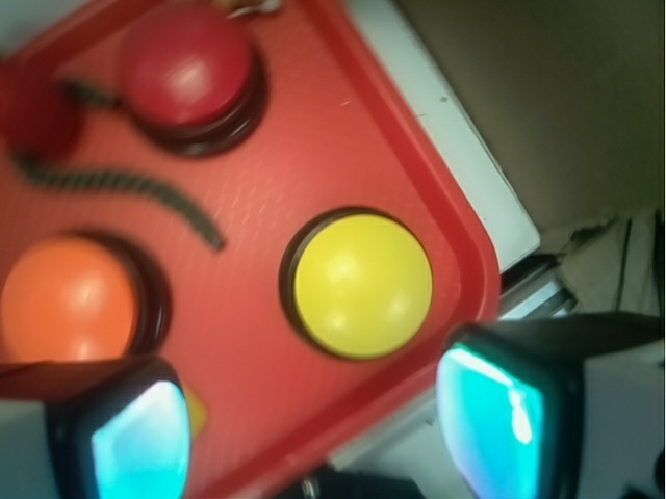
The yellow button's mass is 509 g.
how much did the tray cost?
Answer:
I can't tell the tray's price from a photo.
The spot at pixel (280, 481) is how far from the camera? (in centimeters) No need to be exact. Reply in plain English.
Answer:
I'd say 18 centimeters.
The yellow button @ (361, 286) to the orange button @ (67, 300), how far? (in centimeters) No need to be exact. Reply in plain English.
Answer:
About 14 centimeters.
How much greater is the camera distance to the spot at pixel (43, 237) than to the yellow button @ (361, 286)? (in centimeters) No need to be exact. Reply in plain English.
Answer:
I'd say 3 centimeters.
What distance is the spot at pixel (314, 236) from the camera at? (in centimeters) No need to be exact. Reply in plain English.
Answer:
Roughly 17 centimeters.
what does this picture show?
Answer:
A gripper's view of a red tray with colored dome buttons and a dark cord on it.
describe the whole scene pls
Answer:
A red tray holds three round domed buttons in yellow, orange and red, each on a dark base. A dark cord and a blurry red round object are on the left side of the tray. Two gripper fingers with glowing cyan pads reach in from the bottom.
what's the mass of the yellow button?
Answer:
509 g
